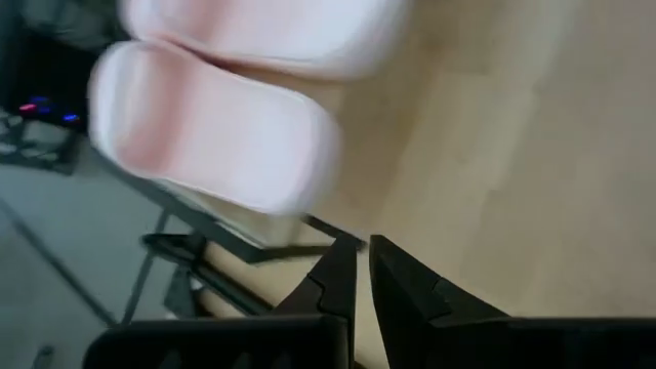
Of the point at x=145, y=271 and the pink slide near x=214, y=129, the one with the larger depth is the point at x=145, y=271.
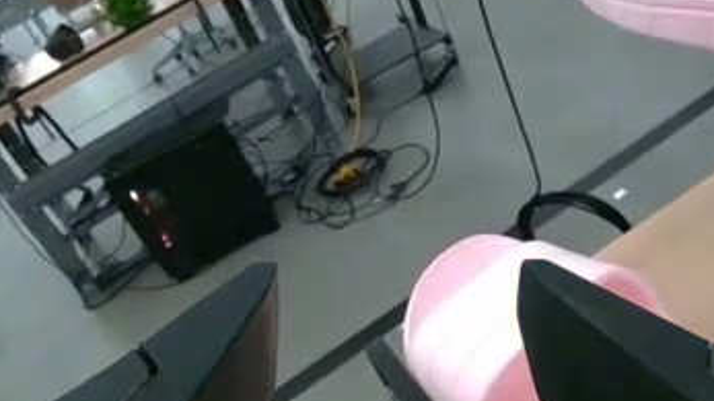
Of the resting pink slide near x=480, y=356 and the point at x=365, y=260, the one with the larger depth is the point at x=365, y=260.
